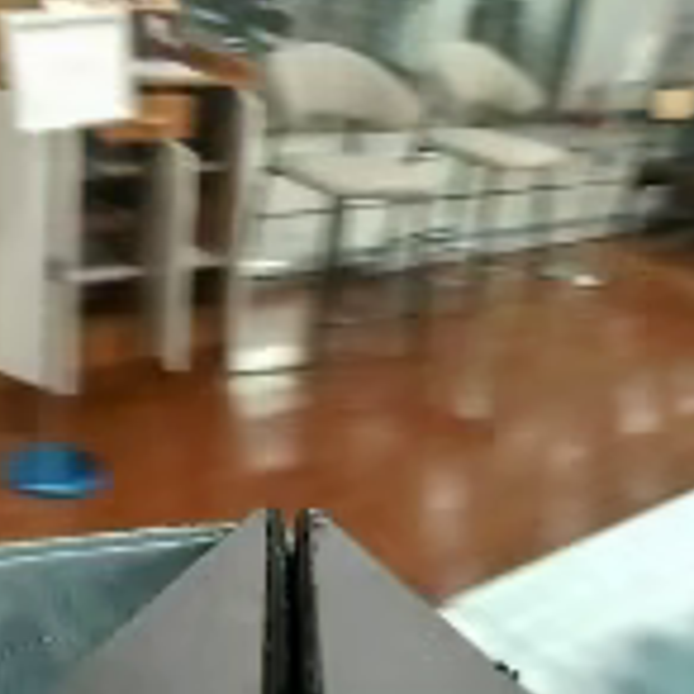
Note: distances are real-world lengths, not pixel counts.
Question: What distance is there between the point at x=144, y=240 and the point at x=35, y=144?
Answer: ~61 centimetres

Question: What distance separates the point at x=144, y=240 from the camera?
Answer: ~303 centimetres

Question: What's the distance from my viewpoint to the point at x=30, y=282?
Answer: ~262 centimetres

Question: Does the camera see the point at x=35, y=144 from a shorter distance than the point at x=292, y=278?
Answer: Yes

Question: Distance of the point at x=211, y=240 from the lens?
Answer: ~320 centimetres

Question: How far into the scene is the point at x=26, y=254, counting from the camera?
Answer: ~259 centimetres

Question: i need the depth for the point at x=45, y=282
Answer: ~260 centimetres

